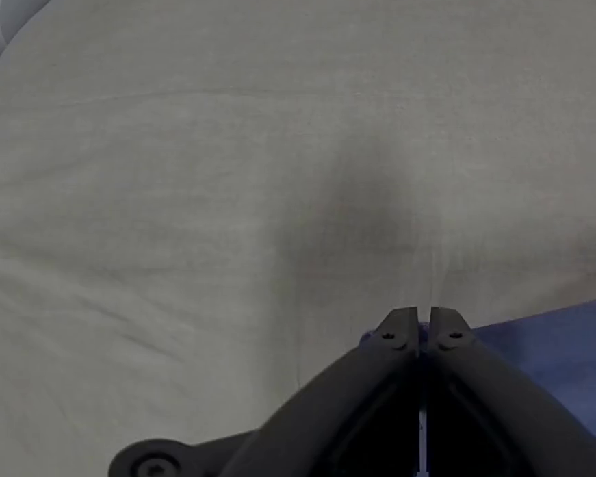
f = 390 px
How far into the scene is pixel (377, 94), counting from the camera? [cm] 30.3 centimetres
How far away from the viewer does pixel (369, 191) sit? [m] 0.267 metres
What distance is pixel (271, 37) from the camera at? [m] 0.368 metres
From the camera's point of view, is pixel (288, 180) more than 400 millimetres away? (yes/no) no
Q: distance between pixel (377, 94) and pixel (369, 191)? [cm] 9.5 centimetres
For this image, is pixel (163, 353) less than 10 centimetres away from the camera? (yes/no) no
